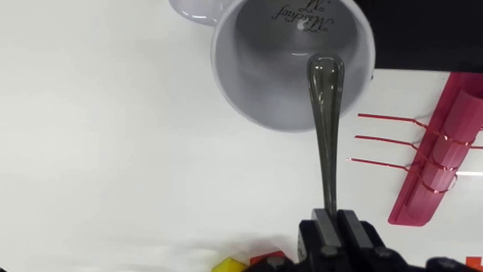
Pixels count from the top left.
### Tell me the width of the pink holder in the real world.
4.0 cm

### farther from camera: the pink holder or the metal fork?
the pink holder

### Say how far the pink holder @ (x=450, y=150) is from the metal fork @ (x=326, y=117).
19.7 cm

